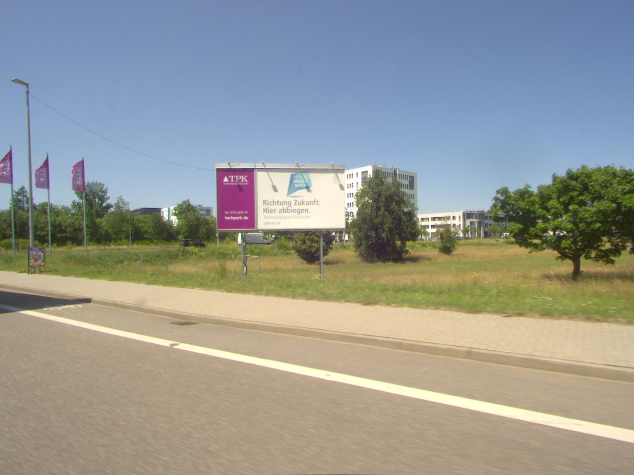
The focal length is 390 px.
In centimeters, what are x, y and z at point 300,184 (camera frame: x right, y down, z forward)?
(-99, -322, 2479)

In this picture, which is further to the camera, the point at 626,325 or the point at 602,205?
the point at 602,205

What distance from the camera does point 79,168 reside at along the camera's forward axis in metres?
51.9

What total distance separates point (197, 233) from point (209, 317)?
2392 inches

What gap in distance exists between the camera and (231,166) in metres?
24.4

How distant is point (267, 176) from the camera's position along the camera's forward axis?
2461cm

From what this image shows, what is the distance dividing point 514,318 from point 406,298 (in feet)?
8.11

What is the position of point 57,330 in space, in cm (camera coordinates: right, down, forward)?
(-482, 166, 745)

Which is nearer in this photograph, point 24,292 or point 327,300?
point 327,300

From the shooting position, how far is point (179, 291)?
39.5 feet

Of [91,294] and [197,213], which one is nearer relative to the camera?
[91,294]

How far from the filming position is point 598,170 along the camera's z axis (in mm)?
21987

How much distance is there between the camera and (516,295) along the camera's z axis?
28.2 feet

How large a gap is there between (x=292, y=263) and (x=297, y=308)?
147 ft

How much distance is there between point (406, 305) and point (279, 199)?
1732cm

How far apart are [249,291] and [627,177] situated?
2099 cm

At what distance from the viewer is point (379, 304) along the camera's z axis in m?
8.72

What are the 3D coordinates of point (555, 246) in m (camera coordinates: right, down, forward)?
(13.69, 0.47, 21.69)

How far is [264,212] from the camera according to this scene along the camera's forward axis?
80.7ft

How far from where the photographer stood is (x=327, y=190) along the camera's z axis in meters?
24.9

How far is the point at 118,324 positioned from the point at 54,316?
6.76 feet

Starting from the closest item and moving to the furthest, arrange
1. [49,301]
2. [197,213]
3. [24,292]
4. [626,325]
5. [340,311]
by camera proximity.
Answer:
[626,325] → [340,311] → [49,301] → [24,292] → [197,213]

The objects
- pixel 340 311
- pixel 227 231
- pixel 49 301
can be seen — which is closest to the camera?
pixel 340 311
